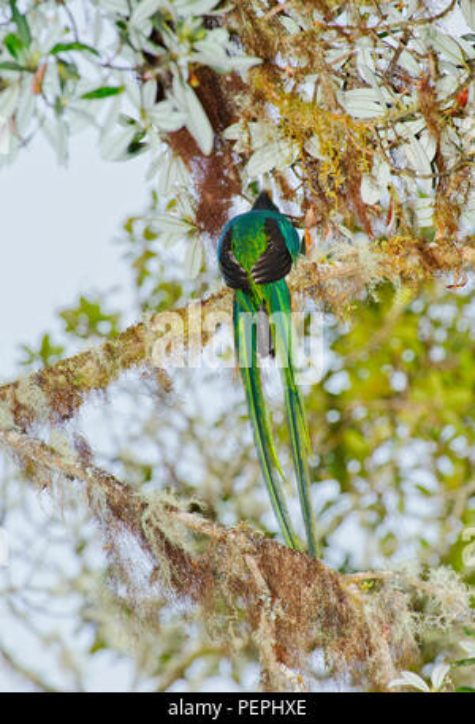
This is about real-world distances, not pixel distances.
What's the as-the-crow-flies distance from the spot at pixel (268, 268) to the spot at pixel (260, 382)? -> 24 cm
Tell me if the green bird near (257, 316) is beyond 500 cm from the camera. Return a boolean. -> False
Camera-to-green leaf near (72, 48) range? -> 197 cm
